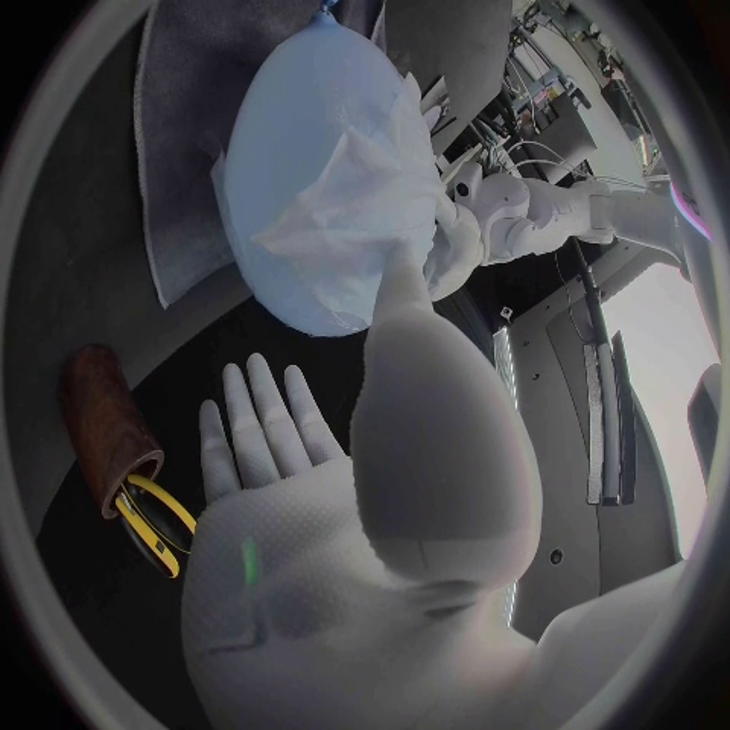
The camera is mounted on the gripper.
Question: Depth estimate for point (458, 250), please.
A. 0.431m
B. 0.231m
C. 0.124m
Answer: B.

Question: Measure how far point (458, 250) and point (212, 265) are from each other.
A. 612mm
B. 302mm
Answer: B.

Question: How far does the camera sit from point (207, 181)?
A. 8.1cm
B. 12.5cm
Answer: B.

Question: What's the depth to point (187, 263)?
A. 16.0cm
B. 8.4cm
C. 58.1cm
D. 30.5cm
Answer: A.

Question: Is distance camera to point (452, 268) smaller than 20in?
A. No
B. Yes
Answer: B.

